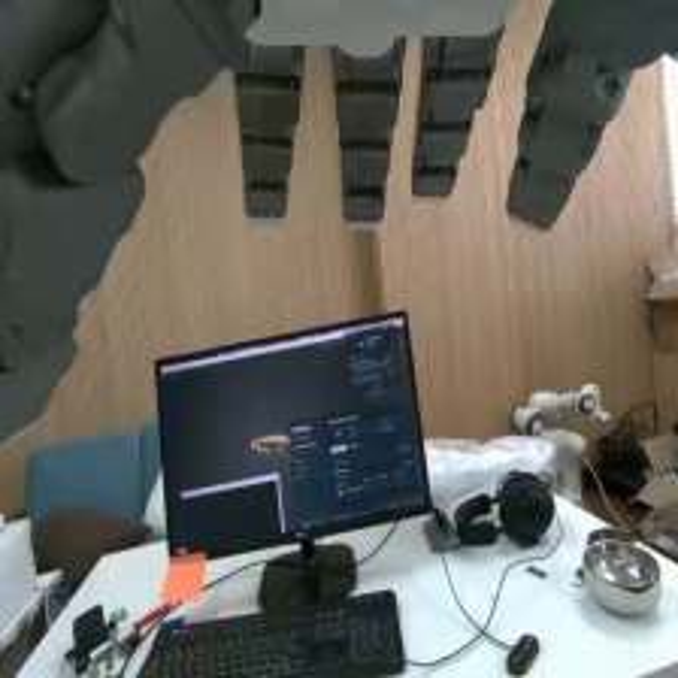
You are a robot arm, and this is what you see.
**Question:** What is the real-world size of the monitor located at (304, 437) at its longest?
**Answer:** It measures roughly 53.4 cm.

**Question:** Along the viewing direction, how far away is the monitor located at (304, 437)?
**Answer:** Roughly 87.7 cm.

